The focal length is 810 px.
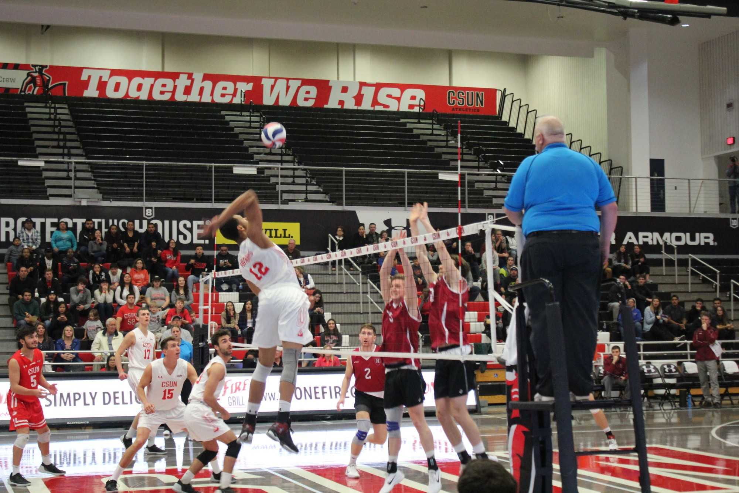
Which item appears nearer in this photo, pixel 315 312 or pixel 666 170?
pixel 315 312

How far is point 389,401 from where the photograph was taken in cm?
848

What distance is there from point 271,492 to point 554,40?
71.3 ft

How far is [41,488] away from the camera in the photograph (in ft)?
30.1

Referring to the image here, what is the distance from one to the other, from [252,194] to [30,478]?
562 centimetres

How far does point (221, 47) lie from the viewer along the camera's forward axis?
105 ft

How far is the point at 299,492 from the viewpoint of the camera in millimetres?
8547

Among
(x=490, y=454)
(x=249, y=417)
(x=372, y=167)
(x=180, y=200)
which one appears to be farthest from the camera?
(x=372, y=167)

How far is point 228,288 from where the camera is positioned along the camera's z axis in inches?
731

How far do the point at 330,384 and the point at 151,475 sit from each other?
635 centimetres

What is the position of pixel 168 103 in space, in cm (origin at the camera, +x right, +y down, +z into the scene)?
(-720, -514, 2891)

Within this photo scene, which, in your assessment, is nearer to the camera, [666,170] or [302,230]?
[302,230]

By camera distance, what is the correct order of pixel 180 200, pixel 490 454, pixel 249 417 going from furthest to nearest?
pixel 180 200 → pixel 490 454 → pixel 249 417

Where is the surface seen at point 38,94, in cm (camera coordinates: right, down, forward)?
(-1151, -530, 2808)

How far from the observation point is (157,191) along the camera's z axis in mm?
21875

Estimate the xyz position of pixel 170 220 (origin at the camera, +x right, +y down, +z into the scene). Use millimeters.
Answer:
(-5253, -672, 21250)

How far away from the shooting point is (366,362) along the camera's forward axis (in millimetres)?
10008

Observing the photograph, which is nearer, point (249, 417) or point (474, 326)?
point (249, 417)

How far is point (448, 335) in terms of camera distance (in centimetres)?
819

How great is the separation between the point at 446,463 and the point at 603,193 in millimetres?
6402

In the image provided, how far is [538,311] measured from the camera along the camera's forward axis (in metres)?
4.49

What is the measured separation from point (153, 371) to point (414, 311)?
135 inches

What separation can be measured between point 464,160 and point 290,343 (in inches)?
855
